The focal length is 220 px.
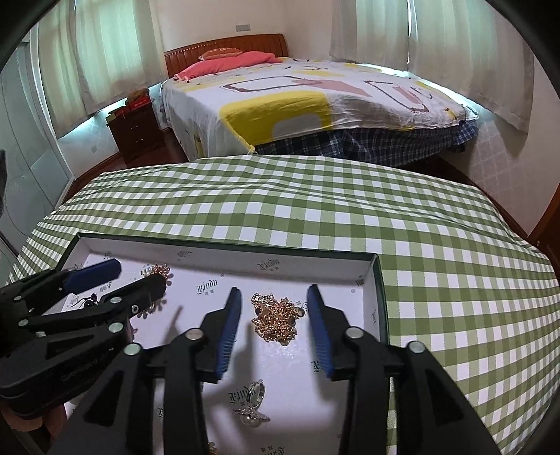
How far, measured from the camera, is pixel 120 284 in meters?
0.18

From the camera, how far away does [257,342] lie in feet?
0.45

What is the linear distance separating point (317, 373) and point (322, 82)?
63.6 centimetres

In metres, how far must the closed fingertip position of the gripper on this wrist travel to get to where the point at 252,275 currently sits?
0.05

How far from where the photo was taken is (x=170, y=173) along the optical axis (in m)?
0.31

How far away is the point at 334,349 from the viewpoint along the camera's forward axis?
0.07 m

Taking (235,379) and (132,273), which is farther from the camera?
(132,273)

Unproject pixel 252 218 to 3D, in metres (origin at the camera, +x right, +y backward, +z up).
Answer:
(-0.019, -0.205, 0.021)

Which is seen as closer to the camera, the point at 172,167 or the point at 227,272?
the point at 227,272

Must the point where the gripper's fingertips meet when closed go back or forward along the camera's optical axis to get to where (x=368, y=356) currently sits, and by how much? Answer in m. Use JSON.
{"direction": "back", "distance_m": 0.066}

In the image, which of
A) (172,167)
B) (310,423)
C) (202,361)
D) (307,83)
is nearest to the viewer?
(202,361)

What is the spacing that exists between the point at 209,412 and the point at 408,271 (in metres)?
0.19

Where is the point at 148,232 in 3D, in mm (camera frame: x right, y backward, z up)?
(-147, -224, 10)

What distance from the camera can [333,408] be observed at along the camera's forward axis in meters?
0.10

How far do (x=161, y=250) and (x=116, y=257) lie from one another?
8.5 centimetres

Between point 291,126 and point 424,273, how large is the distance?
1.083ft

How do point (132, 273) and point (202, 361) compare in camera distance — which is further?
point (132, 273)

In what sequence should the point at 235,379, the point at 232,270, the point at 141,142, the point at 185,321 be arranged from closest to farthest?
1. the point at 235,379
2. the point at 185,321
3. the point at 232,270
4. the point at 141,142

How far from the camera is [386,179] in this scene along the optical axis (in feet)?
0.92

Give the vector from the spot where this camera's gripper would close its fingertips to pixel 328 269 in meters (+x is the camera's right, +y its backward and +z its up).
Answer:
(0.039, -0.022, 0.016)

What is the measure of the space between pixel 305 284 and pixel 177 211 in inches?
6.68

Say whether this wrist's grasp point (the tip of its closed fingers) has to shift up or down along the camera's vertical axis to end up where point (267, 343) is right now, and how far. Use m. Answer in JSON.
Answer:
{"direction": "down", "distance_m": 0.034}

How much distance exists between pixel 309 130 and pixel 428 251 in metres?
0.32

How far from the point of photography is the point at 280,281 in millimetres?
166

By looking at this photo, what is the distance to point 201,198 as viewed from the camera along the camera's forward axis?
0.24 metres

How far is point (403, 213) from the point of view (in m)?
0.20

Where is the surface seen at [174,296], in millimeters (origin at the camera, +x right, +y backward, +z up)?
(-83, -164, -48)
